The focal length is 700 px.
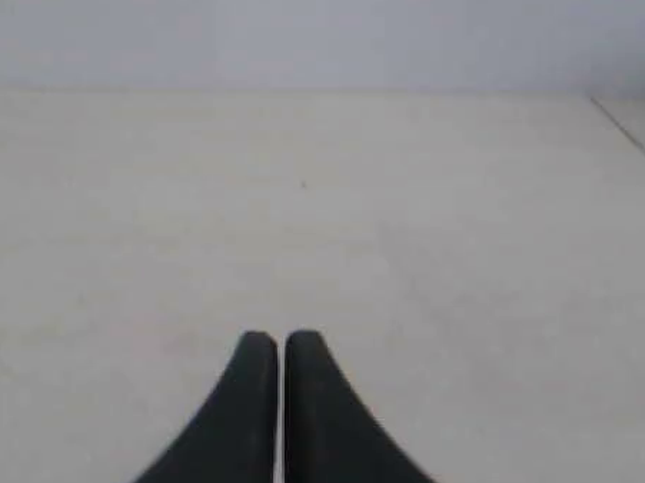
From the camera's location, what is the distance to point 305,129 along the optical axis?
606mm

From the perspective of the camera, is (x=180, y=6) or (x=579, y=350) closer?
(x=579, y=350)

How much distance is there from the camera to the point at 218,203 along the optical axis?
0.499 meters

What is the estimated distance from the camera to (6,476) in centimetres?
30.8

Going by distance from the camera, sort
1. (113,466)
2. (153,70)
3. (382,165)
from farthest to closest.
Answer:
(153,70) > (382,165) > (113,466)

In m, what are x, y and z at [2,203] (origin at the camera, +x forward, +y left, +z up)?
(0.482, 0.223, 0.026)

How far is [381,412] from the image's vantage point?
353 millimetres

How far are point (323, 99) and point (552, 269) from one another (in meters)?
0.289

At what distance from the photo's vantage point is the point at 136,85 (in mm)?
642

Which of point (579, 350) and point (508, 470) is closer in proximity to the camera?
point (508, 470)

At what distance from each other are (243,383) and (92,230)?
0.392 m

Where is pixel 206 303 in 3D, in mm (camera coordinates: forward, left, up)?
(409, 67, -36)

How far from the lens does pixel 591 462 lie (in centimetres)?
33.9

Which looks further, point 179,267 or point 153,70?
point 153,70

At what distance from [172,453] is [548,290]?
39.4 centimetres

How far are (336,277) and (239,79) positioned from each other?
0.940ft

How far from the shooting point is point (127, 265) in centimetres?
43.4

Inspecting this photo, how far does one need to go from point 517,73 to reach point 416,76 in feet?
0.315

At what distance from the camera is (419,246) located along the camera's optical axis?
1.546 feet

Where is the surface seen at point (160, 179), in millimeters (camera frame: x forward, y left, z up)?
(522, 121, 47)

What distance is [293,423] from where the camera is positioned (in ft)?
0.309

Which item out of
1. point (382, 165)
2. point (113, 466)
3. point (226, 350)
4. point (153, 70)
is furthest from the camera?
point (153, 70)

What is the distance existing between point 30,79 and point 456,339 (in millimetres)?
458
